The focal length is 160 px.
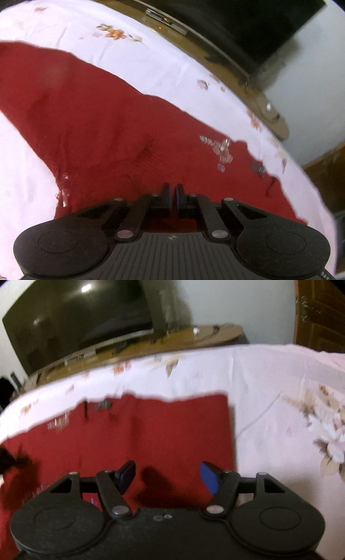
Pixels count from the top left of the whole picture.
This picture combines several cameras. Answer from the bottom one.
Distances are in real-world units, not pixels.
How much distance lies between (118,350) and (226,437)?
79.2cm

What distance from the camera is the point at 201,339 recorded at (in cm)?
67.7

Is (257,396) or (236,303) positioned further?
(236,303)

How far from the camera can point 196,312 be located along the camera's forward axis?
82.9 centimetres

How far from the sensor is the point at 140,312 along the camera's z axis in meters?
0.659

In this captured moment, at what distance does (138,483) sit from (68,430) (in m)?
0.186

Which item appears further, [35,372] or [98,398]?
[35,372]

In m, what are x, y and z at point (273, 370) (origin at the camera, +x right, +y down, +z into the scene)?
(0.227, -0.117, 0.273)

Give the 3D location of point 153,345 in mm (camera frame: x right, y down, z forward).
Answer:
(-70, -396, 721)

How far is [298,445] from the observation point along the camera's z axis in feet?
0.521

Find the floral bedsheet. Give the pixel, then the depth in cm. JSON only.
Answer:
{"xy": [269, 400], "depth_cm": 22.1}

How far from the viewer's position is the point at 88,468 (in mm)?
189

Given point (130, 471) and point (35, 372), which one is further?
point (35, 372)

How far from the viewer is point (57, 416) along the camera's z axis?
0.307 metres

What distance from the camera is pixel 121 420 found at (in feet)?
0.793

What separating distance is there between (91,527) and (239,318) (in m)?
1.169

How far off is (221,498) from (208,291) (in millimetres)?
1099

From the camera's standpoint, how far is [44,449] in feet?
0.776
